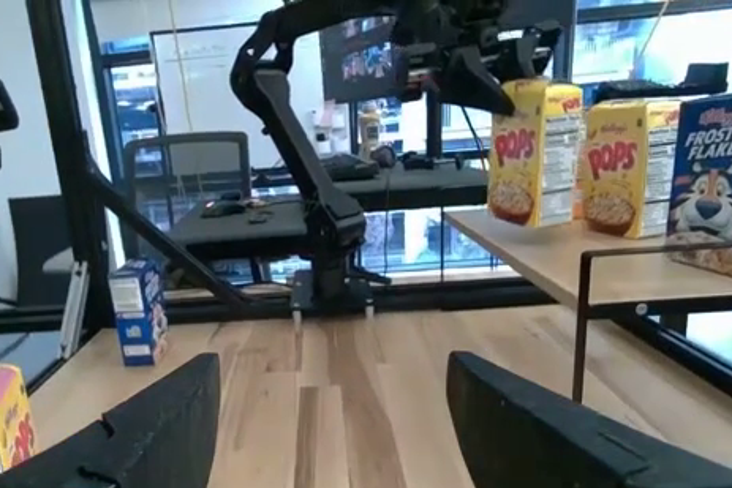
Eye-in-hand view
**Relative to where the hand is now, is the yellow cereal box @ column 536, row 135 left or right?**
right

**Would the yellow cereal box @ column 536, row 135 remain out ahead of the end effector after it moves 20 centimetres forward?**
yes

